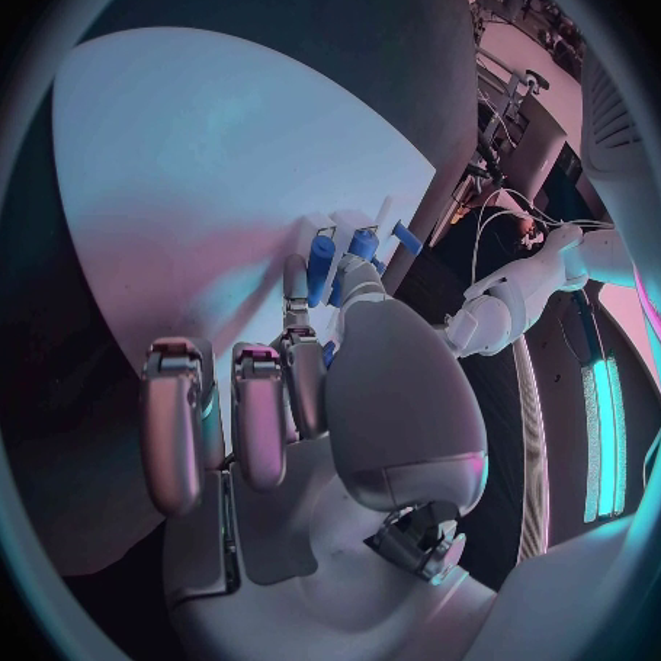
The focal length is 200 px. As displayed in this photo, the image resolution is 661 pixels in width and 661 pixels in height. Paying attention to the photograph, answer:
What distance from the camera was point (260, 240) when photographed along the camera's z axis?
9.7 cm

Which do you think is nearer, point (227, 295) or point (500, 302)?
point (227, 295)

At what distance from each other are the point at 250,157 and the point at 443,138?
29.7cm

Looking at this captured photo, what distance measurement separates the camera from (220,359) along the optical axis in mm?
128

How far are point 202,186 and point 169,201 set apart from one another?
13 mm

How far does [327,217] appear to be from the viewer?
5.06 inches

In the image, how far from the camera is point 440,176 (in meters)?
0.303

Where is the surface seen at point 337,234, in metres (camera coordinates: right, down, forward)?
(0.005, -0.054, 0.130)

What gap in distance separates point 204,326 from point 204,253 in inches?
1.53

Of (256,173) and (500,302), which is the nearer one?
(256,173)

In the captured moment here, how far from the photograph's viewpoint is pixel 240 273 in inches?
3.92

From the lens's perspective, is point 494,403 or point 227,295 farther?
point 494,403

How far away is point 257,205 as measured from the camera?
8.2 cm

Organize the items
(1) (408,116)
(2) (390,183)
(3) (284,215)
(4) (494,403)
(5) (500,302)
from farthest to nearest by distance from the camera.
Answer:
(4) (494,403)
(5) (500,302)
(2) (390,183)
(1) (408,116)
(3) (284,215)

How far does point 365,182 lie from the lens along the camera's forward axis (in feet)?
0.445

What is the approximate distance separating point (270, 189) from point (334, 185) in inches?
1.96

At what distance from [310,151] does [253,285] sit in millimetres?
70

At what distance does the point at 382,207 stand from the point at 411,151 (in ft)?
0.196

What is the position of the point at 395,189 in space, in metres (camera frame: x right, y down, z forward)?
(0.071, -0.122, 0.183)

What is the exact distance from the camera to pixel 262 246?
0.100m

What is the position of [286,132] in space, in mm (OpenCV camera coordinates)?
(-19, -70, 68)

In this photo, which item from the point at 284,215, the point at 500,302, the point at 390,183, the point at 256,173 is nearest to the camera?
the point at 256,173

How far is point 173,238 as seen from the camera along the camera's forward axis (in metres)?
0.058
